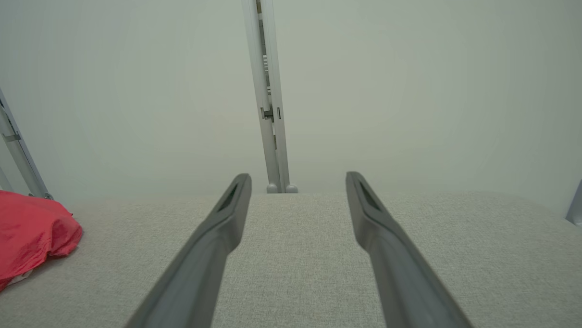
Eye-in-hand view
The scene depth at the surface at <344, 105> is 27.0 inches.
The surface at <523, 268> lies at roughly 10.6 inches from the camera.
Along the camera's viewing axis, the surface at <433, 188> is 29.1 inches out.
The surface at <238, 169> is farther from the camera than the surface at <447, 47> by 8.8 inches.
In this image, the depth of the surface at <33, 319> is roughly 10.0 inches.
The surface at <497, 272> sits 10.5 inches from the camera.
The surface at <344, 105> and the surface at <33, 319> sit about 28.2 inches from each other.
